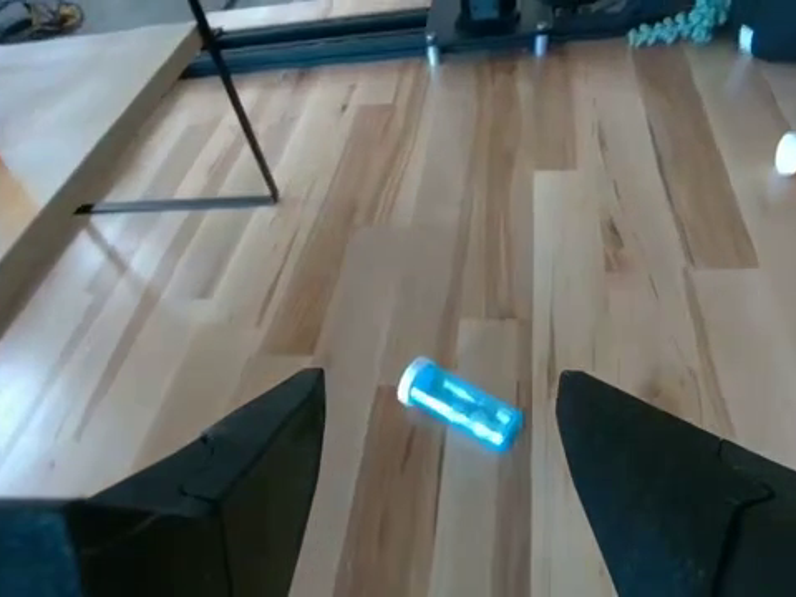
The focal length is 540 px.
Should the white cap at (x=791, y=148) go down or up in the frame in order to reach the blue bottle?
down
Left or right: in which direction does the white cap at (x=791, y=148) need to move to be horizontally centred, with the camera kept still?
left
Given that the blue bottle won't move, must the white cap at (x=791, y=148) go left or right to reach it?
left
